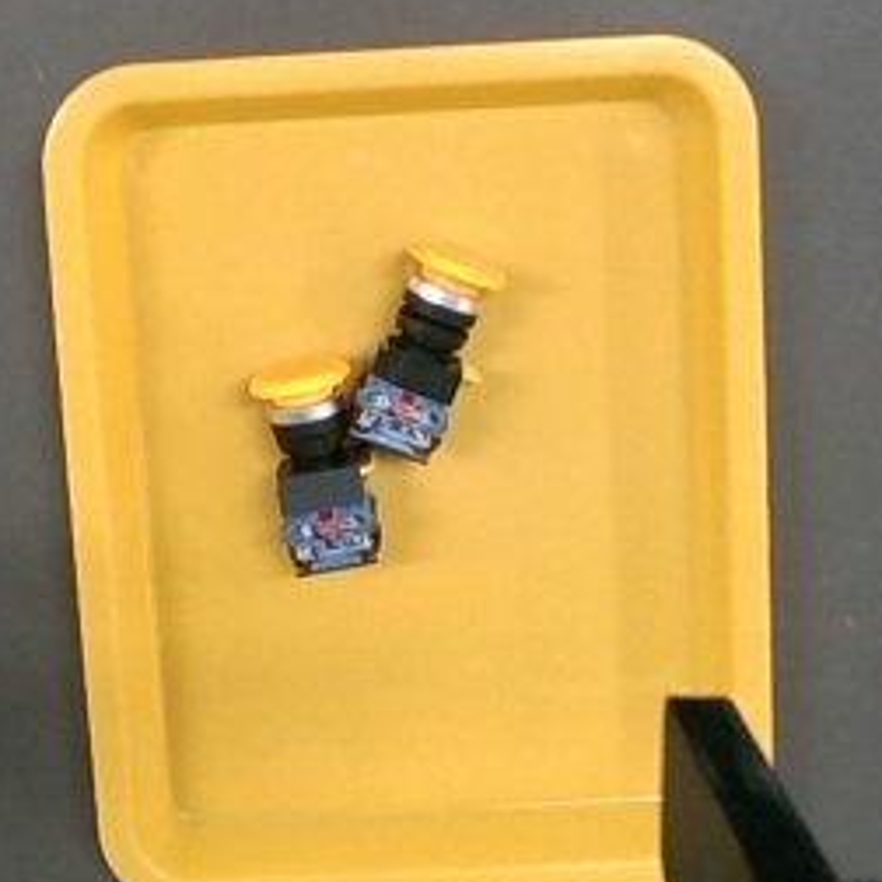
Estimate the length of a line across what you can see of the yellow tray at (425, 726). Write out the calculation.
Physical span ≈ 26.5 cm
Opposite edges: (72, 493), (764, 458)
Span in the image = sqrt((764 - 72)^2 + (493 - 458)^2) = 693 px
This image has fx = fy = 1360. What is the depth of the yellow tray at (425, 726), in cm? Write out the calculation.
Distance from the camera = focal length * physical span / span in the image = 1360 * 26.5 / 693 = 52.0 cm
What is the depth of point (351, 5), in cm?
52.9
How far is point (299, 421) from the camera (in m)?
0.51
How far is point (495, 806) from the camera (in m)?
0.56
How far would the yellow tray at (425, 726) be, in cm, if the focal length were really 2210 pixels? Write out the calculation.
Distance from the camera = focal length * physical span / span in the image = 2210 * 26.5 / 693 = 84.5 cm
